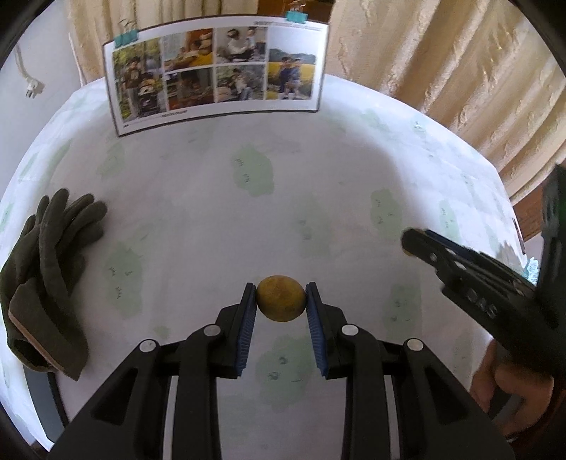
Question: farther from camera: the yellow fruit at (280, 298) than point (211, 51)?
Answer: nope

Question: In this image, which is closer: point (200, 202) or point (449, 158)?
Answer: point (200, 202)

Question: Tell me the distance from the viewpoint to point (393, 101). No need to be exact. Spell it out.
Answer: thirty-two centimetres

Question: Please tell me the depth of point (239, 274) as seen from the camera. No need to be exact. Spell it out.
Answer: seventeen centimetres

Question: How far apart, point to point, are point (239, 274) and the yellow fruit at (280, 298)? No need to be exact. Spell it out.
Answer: seven centimetres

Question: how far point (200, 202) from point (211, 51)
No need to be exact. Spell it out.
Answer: nineteen centimetres

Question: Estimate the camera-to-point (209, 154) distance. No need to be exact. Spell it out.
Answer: twenty-two centimetres

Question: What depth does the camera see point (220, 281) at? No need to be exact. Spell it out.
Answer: seventeen centimetres

